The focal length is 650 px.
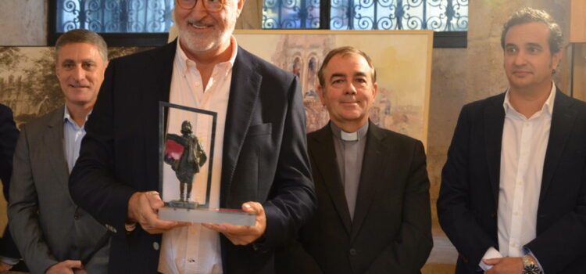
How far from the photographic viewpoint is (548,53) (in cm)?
337

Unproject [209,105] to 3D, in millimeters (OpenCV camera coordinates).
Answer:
(-318, -120, 2477)

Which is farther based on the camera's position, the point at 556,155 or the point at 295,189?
the point at 556,155

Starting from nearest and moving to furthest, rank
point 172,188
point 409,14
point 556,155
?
point 172,188 < point 556,155 < point 409,14

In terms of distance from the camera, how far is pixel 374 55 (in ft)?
15.7

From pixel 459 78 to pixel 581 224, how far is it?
370 cm

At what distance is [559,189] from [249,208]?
176 cm

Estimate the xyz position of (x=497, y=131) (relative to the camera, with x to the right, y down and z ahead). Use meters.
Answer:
(1.07, -0.03, 3.41)

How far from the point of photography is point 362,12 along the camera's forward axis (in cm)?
707

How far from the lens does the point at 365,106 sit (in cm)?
344

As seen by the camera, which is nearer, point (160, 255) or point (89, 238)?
point (160, 255)

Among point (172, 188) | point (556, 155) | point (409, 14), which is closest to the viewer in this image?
point (172, 188)

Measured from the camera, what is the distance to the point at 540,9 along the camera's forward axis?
465 cm

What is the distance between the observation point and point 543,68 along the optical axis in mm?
3354

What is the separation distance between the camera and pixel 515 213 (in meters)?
3.27

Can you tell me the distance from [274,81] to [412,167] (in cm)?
113

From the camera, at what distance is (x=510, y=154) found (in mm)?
3375

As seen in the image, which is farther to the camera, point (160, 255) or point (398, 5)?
point (398, 5)

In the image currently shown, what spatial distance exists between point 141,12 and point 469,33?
154 inches

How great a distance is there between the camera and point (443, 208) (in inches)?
138

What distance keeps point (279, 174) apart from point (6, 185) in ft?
7.45

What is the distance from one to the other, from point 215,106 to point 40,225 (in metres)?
1.64

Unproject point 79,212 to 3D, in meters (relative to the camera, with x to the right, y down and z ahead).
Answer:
(-1.13, 0.40, 3.45)
